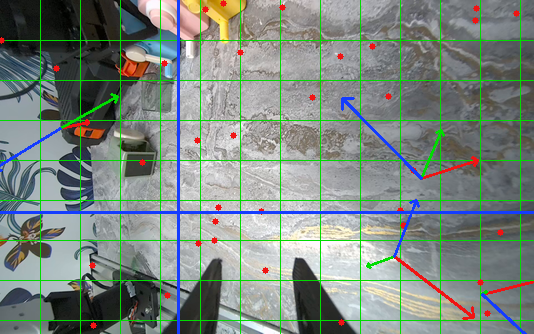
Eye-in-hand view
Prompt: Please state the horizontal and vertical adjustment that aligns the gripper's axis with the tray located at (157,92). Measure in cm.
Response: 19.8 cm to the left and 4.2 cm up

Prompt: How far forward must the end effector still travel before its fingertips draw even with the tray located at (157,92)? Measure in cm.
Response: ~31.3 cm

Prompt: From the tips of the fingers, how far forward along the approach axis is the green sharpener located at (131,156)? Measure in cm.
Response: ~22.7 cm

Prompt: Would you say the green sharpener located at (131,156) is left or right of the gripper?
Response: Left

